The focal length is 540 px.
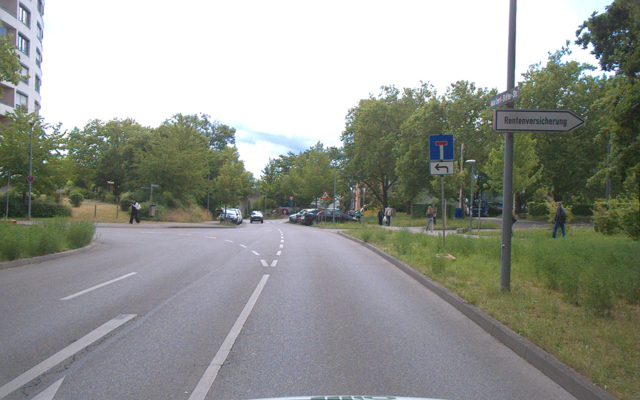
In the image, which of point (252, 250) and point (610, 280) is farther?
point (252, 250)

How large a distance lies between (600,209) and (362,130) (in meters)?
46.4

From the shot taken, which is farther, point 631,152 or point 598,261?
point 631,152

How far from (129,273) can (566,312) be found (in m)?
8.24

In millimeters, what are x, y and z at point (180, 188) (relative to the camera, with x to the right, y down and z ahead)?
(-11992, -655, 44527)

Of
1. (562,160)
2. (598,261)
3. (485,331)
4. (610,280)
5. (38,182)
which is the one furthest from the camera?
(562,160)

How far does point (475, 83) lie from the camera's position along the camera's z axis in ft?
181

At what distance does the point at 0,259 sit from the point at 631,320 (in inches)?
460

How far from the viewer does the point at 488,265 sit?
11.2 m

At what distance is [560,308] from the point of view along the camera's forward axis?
7.10 meters

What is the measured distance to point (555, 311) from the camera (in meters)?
6.81

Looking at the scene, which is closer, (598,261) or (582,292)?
(582,292)

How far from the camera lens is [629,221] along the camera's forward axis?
23718mm

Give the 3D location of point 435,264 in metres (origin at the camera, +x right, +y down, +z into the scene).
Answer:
(2.18, 1.28, 10.59)

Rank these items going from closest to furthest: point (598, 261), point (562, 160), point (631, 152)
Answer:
point (598, 261), point (631, 152), point (562, 160)

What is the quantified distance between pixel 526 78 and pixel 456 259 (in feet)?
123

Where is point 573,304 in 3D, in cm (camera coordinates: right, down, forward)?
(347, 143, 753)

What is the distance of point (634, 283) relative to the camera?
317 inches

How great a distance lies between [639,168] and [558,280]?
221cm

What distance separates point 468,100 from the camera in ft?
178

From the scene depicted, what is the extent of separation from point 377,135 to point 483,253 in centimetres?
5910

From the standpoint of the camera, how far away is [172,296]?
8446 mm

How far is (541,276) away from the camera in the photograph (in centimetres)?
1002
